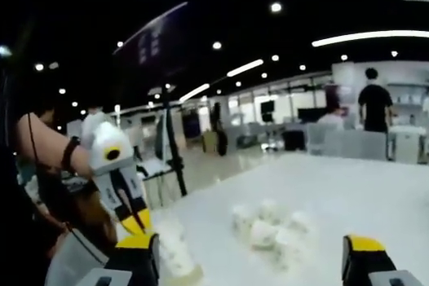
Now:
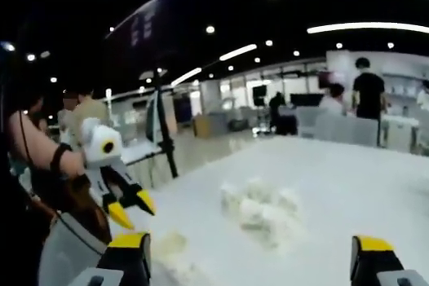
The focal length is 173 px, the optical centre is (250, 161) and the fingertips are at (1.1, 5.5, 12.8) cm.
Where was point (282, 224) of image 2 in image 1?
[293, 247]
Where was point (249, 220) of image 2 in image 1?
[260, 242]
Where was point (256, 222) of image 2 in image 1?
[267, 244]
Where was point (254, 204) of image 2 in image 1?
[265, 225]
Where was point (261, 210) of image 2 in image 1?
[272, 232]
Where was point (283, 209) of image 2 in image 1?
[294, 231]
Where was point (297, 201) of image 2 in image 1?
[307, 223]
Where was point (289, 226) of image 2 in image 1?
[299, 248]
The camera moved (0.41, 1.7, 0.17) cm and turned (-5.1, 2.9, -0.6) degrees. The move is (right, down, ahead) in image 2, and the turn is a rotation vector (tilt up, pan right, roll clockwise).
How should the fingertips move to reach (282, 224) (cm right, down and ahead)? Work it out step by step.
Same point in image 1: (293, 247)
Lens distortion: too large to triangulate
Estimated depth ≈ 29.4 cm
Right of the camera ≈ 5.9 cm
Down from the camera ≈ 11.3 cm
Offset = (right, down, depth) - fingertips = (5.9, 11.3, 29.4) - (1.1, 5.5, 12.8) = (4.8, 5.8, 16.6) cm
Between the fingers? no
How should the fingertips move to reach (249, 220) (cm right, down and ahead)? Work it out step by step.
Same point in image 1: (260, 242)
Lens distortion: small
Without the rotation = (260, 242) rotated by (5.1, -2.9, 0.6) degrees = (250, 224)
Parallax in y = 224 - 220 = 4 px, too small to triangulate
Estimated depth ≈ 37.0 cm
Right of the camera ≈ -0.2 cm
Down from the camera ≈ 13.1 cm
Offset = (right, down, depth) - fingertips = (-0.2, 13.1, 37.0) - (1.1, 5.5, 12.8) = (-1.3, 7.6, 24.2) cm
Between the fingers? no
